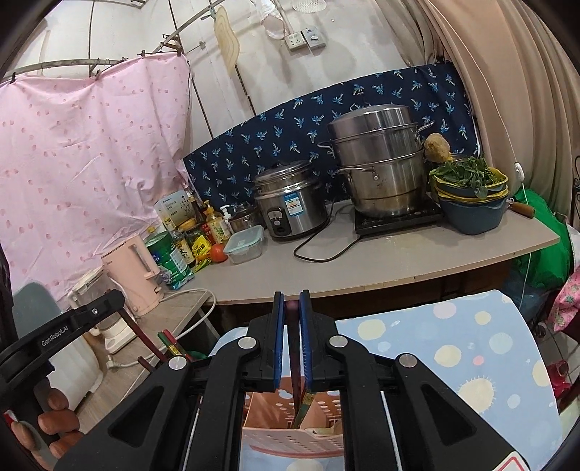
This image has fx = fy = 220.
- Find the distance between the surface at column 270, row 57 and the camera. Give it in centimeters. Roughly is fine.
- 83 centimeters
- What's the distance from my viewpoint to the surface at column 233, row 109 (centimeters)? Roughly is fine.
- 100 centimeters
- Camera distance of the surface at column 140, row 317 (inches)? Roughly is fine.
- 23 inches
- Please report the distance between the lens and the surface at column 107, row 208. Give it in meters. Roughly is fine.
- 0.65 meters
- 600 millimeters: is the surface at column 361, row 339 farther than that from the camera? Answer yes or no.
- No
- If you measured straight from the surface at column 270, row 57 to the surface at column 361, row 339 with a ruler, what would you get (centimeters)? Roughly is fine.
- 122 centimeters
